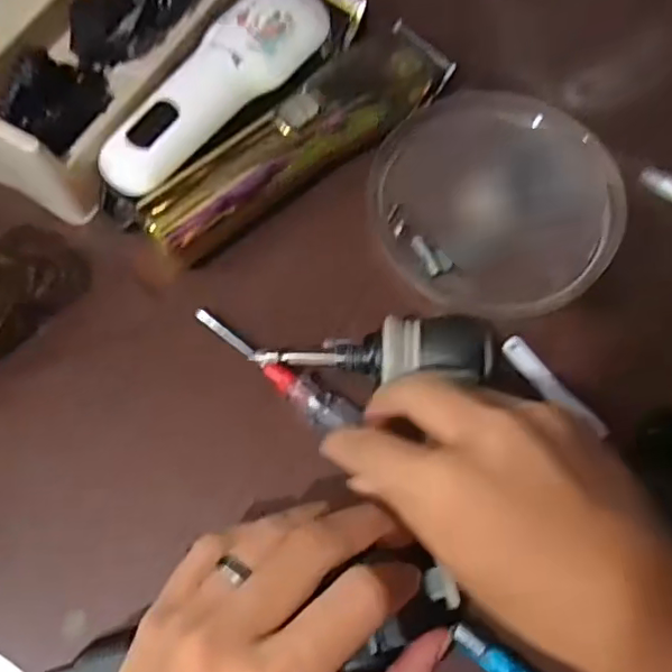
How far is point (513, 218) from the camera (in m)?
0.328
